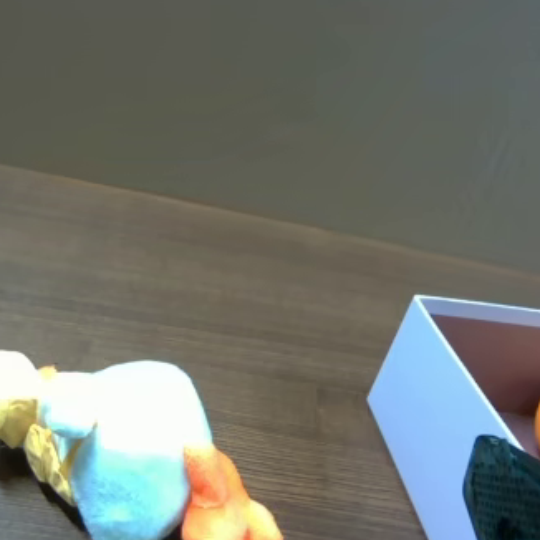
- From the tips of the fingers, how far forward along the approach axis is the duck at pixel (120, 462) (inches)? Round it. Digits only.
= 4
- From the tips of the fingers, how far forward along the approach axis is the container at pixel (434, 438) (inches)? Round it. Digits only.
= 6
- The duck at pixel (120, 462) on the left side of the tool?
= Yes.
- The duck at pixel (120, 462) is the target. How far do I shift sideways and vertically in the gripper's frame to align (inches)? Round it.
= left 2, down 4
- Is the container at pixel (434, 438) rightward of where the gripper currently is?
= Yes.
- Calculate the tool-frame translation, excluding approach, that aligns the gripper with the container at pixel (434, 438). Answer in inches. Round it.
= right 5, down 6
